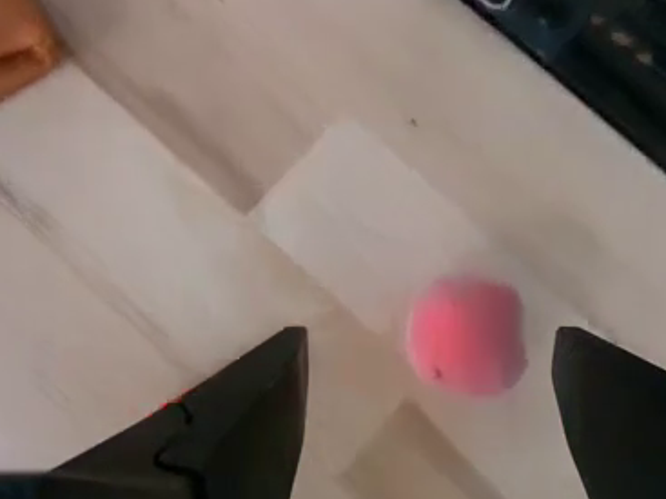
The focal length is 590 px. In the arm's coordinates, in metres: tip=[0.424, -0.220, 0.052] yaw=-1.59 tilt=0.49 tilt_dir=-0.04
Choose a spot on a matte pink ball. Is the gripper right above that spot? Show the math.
Matte pink ball: pixel (467, 352)
Spot straight below the gripper: (426, 352)
Error right in the image ≈ 0.010 m
Error up in the image ≈ -0.001 m
Image right, in the arm's axes = (cos(yaw), sin(yaw)) = (cos(-1.59), sin(-1.59)) = (-0.019, -1.000)
Image up, in the arm's axes = (-sin(yaw), cos(yaw)) = (1.000, -0.019)
Move = error right × image right + error up × image up = 0.010 × (-0.019, -1.000) + (-0.001) × (1.000, -0.019) = (-0.001, -0.010) m
Goal = tip + move = (0.424, -0.220) + (-0.001, -0.010) = (0.423, -0.230) m
Length of the move = √((-0.001)² + (-0.010)²) = 0.010 m
Lined up (within 0.02 m)? 0.010 < 0.02, so yes
